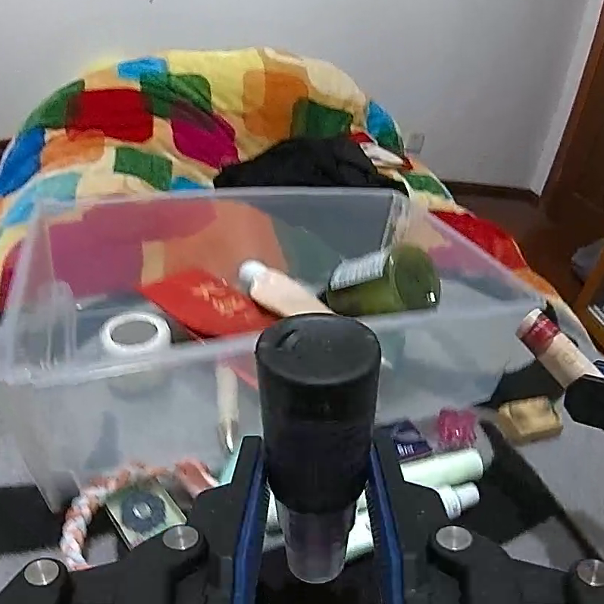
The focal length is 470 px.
If the image's left-right axis were kept as is, which side of the pale pink tube would the dark green jar be on: right or left?
Right

Would `dist(the black-capped bottle at pixel column 320, row 420) < dist(the pale pink tube)` evaluate to true, with dist measured from the camera?
Yes

If y coordinates were measured upward from the bottom edge of the photo, which of the dark green jar or the black-capped bottle at pixel column 320, row 420 would have the smaller y?
The black-capped bottle

Sorting objects by depth in ascending order, with depth measured from the camera, which comes last, the black-capped bottle at pixel column 320, row 420 or the pale pink tube?
The pale pink tube

Once the picture is given a quarter turn to the left, is the dark green jar positioned higher or lower than the red packet at pixel column 210, row 306?
Higher

Would the red packet at pixel column 210, row 306 mostly fit inside a crop of the image's left half?
Yes

